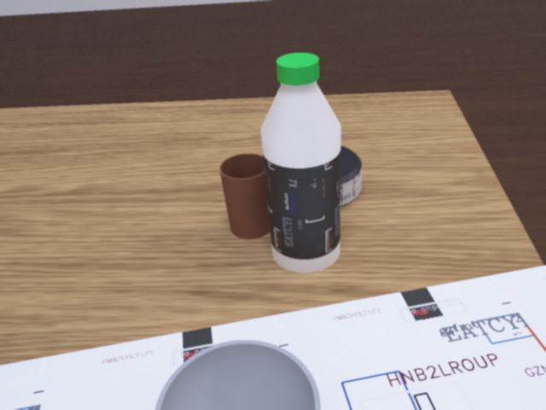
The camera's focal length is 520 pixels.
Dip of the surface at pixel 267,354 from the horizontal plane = 75 degrees
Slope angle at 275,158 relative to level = 90 degrees
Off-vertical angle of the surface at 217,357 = 16 degrees
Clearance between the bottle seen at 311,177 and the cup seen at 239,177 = 1.1 cm
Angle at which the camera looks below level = 35 degrees
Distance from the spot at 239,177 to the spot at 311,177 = 12.2 cm
